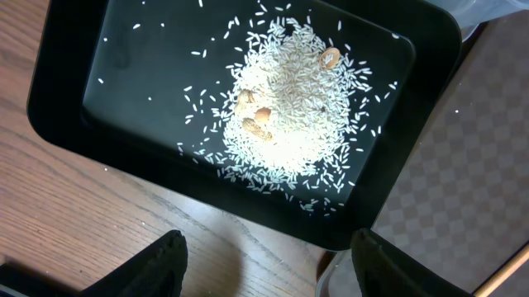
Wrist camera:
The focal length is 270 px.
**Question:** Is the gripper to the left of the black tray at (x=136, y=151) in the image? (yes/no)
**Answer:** No.

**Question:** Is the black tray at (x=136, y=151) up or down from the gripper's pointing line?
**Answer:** down

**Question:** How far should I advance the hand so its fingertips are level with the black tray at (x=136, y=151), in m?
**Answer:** 0.136

